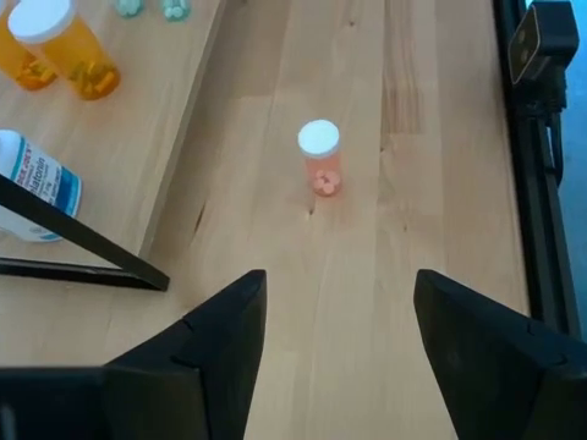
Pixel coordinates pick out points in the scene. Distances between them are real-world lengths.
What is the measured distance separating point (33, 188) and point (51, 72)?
0.150 m

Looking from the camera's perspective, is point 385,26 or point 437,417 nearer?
point 437,417

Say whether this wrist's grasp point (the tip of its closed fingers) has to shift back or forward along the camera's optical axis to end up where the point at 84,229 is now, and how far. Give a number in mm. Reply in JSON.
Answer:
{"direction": "forward", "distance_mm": 95}

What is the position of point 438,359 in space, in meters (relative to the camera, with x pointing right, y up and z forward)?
(0.033, -0.032, 0.090)

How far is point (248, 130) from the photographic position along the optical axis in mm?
343

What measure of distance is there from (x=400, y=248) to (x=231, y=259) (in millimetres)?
123

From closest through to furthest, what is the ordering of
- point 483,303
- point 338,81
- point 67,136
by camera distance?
point 483,303
point 67,136
point 338,81

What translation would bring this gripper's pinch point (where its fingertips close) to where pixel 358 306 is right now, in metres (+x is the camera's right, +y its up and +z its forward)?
(0.031, -0.038, 0.156)

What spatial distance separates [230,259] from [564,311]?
225 millimetres

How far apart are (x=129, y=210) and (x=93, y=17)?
220mm

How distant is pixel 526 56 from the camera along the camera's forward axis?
11.13 inches

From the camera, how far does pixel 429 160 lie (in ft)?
0.993

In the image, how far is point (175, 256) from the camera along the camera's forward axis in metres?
0.304

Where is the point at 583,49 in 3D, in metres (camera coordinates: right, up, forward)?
(0.972, 0.571, 1.292)

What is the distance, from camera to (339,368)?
9.87 inches

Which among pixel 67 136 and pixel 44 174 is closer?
pixel 44 174

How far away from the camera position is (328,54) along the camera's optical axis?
0.365m

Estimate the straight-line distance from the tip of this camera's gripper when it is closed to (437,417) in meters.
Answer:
0.171

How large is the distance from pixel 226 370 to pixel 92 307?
26.6cm

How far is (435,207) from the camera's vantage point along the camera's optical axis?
28.6 centimetres

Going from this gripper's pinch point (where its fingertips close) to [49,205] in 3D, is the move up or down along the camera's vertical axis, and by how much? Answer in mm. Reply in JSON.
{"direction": "up", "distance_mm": 27}

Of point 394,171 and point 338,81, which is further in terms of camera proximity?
point 338,81

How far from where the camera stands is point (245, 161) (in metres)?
0.329

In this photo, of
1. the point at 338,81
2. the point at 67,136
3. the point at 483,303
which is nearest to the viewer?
the point at 483,303

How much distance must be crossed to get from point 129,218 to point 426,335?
0.227m

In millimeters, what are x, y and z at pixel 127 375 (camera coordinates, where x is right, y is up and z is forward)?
(-18, -17, 42)

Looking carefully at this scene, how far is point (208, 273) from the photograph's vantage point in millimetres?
293
